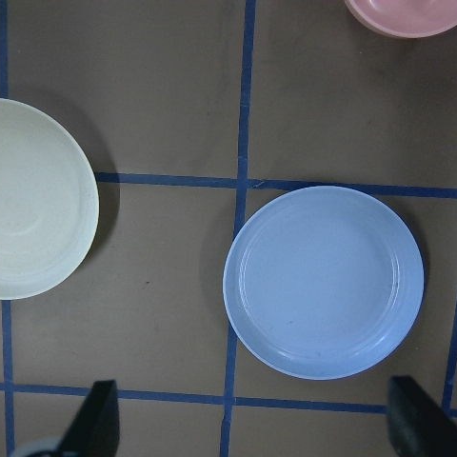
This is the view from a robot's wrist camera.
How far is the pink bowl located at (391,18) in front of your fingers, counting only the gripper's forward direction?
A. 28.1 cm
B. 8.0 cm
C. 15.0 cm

A

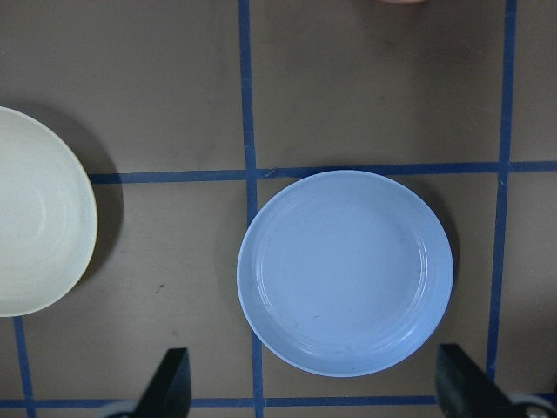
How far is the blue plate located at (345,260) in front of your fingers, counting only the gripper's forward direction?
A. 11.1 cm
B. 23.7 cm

B

